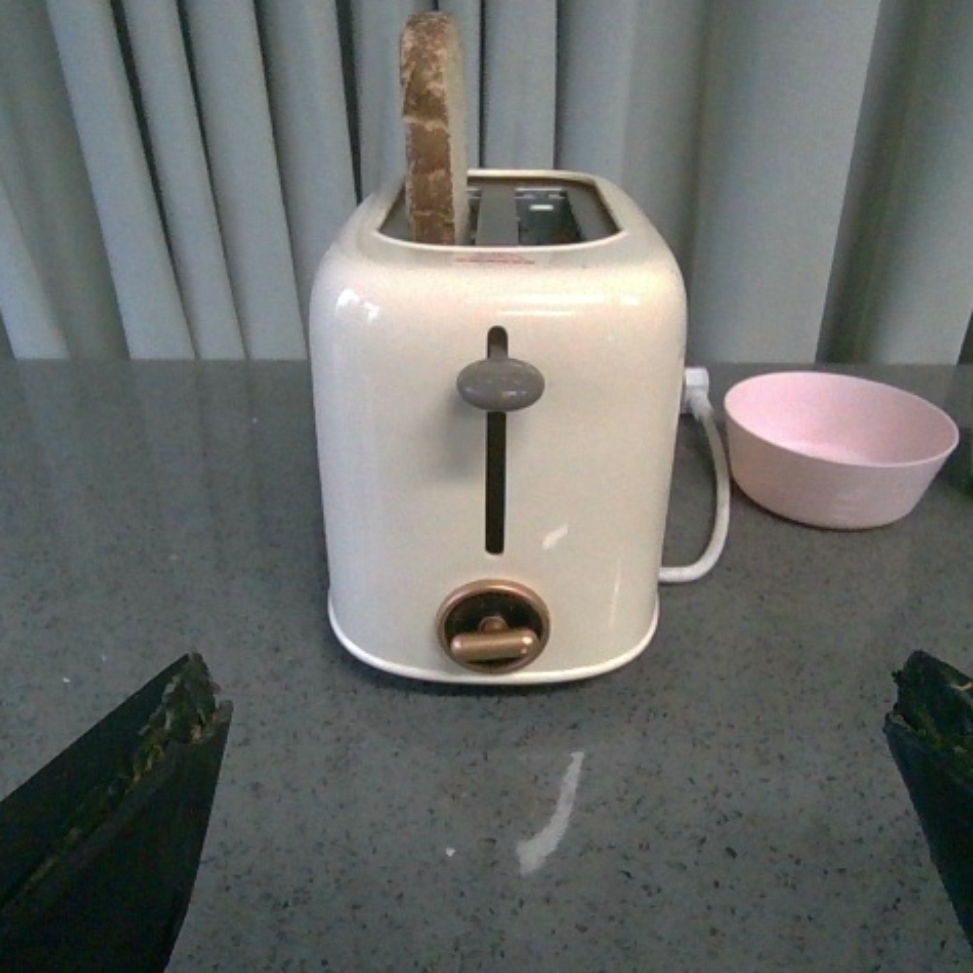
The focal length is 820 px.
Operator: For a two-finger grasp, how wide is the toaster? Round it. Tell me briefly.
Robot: The estimated width of the toaster is 0.12 m.
